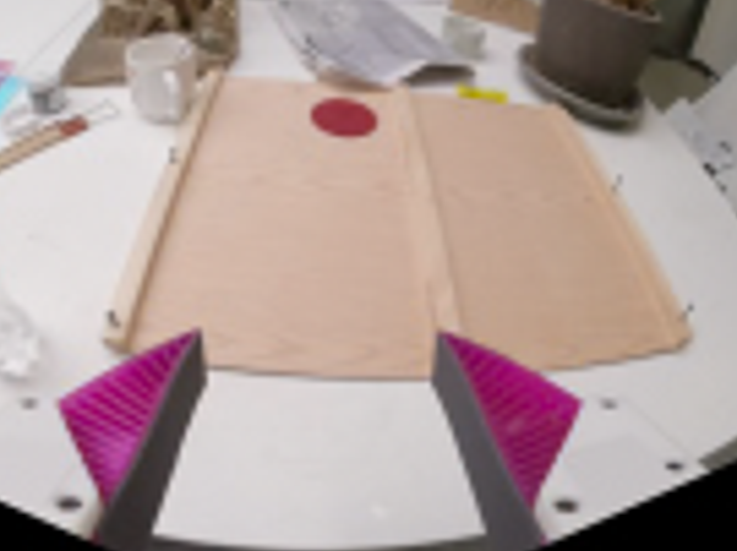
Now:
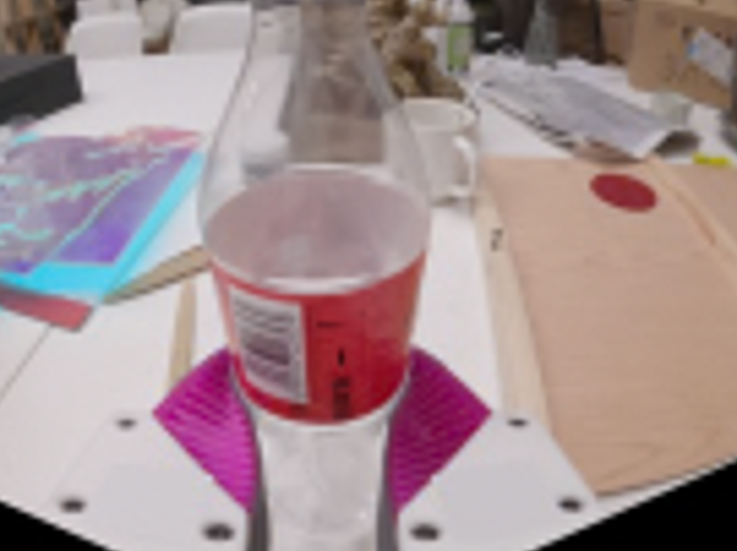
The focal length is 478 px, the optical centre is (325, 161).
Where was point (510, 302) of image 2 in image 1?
[156, 207]
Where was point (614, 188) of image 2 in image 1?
[333, 113]
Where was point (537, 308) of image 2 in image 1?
[190, 213]
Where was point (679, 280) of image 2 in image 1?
[340, 207]
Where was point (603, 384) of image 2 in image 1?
[207, 280]
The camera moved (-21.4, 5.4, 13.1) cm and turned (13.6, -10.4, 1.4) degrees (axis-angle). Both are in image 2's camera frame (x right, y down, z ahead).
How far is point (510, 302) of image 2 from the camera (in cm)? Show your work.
Match in image 1: (156, 207)
Lens distortion: too large to triangulate
Estimated depth ≈ 31.3 cm
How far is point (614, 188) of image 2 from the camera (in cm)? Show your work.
Match in image 1: (333, 113)
Lens distortion: too large to triangulate
Estimated depth ≈ 49.3 cm
